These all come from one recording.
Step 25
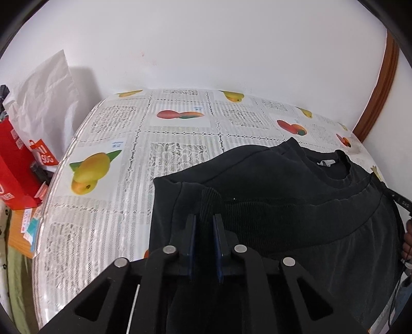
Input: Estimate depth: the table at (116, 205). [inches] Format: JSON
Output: {"value_in": 5.9}
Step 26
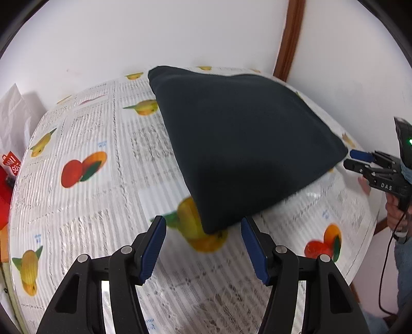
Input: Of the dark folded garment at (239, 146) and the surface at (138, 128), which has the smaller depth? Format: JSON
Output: {"value": "dark folded garment at (239, 146)"}
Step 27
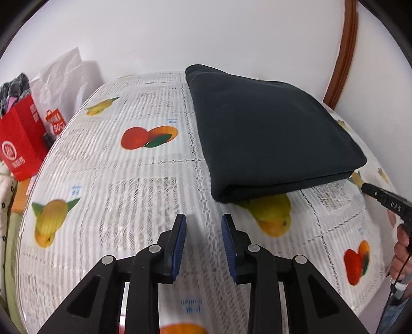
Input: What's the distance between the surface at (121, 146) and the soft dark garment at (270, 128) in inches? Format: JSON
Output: {"value_in": 7.8}
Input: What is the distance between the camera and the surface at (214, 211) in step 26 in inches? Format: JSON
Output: {"value_in": 5.4}
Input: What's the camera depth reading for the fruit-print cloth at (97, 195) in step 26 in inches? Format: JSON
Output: {"value_in": 6.3}
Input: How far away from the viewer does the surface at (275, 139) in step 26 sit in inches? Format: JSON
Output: {"value_in": 7.6}
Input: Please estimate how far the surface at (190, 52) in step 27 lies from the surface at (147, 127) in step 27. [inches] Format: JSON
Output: {"value_in": 14.4}
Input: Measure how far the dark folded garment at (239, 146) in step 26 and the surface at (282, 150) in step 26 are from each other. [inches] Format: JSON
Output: {"value_in": 2.5}
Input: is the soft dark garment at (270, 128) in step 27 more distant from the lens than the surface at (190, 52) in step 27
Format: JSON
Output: {"value": false}
